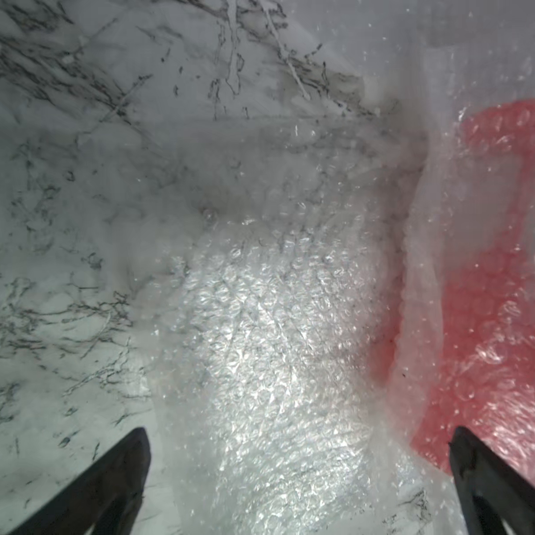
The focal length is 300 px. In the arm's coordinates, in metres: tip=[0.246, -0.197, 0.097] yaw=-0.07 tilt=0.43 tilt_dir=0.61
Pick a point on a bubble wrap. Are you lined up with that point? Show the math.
Bubble wrap: pixel (264, 310)
Going straight down, the gripper lands at: (243, 334)
Error right in the picture ≈ 0.013 m
Error up in the picture ≈ 0.013 m
Picture right, in the arm's axes = (cos(yaw), sin(yaw)) = (cos(-0.07), sin(-0.07)) = (0.998, -0.070)
Picture up, in the arm's axes = (-sin(yaw), cos(yaw)) = (0.070, 0.998)
Move = error right × picture right + error up × picture up = 0.013 × (0.998, -0.070) + 0.013 × (0.070, 0.998) = (0.014, 0.012) m
Goal = tip + move = (0.246, -0.197) + (0.014, 0.012) = (0.260, -0.185) m
Distance to move = √(0.014² + 0.012²) = 0.018 m
Lined up (within 0.02 m)? 0.018 < 0.02, so yes
